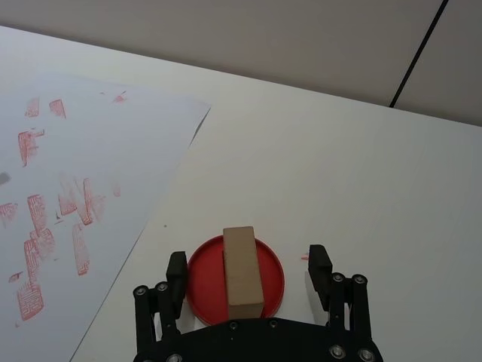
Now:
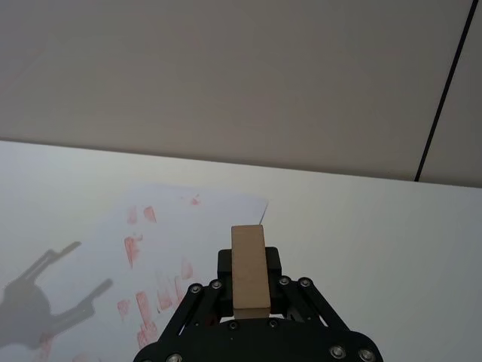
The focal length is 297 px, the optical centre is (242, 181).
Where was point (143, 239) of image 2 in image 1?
[45, 135]
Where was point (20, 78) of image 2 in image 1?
out of view
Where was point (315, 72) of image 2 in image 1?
out of view
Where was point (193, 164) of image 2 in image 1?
[124, 58]
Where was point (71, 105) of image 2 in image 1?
out of view
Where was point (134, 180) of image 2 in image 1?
[41, 67]
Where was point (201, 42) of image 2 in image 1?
out of view
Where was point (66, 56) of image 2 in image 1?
out of view
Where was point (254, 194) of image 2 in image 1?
[194, 99]
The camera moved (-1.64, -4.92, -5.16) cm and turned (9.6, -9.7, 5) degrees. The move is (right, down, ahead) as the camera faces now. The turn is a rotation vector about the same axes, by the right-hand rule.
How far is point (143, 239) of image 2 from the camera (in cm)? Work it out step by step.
Same point in image 1: (45, 135)
Lens distortion: small
Without the rotation = (45, 135) rotated by (-9.6, 9.7, -5) degrees = (111, 201)
Shift in y = 201 - 239 = -38 px
Pixels from centre = 201 - 181 = 20 px
Depth = (focal length * move down - pixels from centre * move ahead) / shift = (297 * (-4.92) - 20 * (-5.16)) / (-38) = (-1461.24 - (-103.2)) / (-38) = -1358.04 / (-38) = 35.7 cm
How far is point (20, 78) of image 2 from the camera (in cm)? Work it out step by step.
Same point in image 1: out of view, so can't triangulate
Depth by eye ≈ 47.4 cm
